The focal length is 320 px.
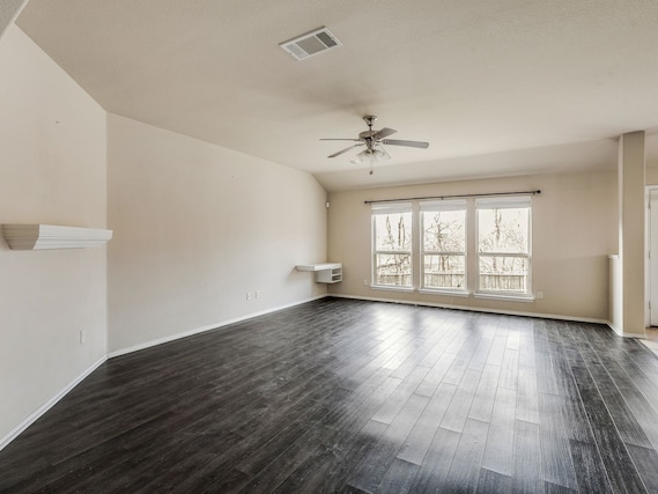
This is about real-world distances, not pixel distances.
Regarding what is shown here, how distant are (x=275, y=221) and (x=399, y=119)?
125 inches

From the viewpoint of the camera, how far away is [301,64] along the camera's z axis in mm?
2676

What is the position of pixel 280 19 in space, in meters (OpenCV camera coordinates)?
(-0.32, -1.51, 2.13)

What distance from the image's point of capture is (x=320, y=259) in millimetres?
7752

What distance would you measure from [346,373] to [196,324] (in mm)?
2516

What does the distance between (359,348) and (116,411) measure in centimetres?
255

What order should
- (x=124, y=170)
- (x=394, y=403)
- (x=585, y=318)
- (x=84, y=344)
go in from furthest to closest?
(x=585, y=318) > (x=124, y=170) > (x=84, y=344) > (x=394, y=403)

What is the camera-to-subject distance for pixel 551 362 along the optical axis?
360cm

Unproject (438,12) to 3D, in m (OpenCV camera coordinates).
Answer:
(0.70, -1.50, 2.07)

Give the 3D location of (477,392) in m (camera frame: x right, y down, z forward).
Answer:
(1.30, 1.28, 2.86)

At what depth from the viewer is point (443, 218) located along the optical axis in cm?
672

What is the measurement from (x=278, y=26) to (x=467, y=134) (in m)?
3.25

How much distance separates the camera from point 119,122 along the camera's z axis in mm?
3735

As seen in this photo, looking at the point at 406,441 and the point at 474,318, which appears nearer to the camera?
the point at 406,441

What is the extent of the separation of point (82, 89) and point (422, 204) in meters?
5.78

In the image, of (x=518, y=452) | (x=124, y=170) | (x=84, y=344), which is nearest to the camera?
(x=518, y=452)

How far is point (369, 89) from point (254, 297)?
3.94m

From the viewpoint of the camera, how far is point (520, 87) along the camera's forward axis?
310cm

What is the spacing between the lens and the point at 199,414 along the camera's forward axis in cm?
247

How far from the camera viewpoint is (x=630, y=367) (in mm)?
3433

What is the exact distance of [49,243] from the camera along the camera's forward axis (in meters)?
2.25

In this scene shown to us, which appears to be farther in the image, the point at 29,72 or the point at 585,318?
the point at 585,318

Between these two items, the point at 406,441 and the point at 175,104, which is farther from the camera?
the point at 175,104
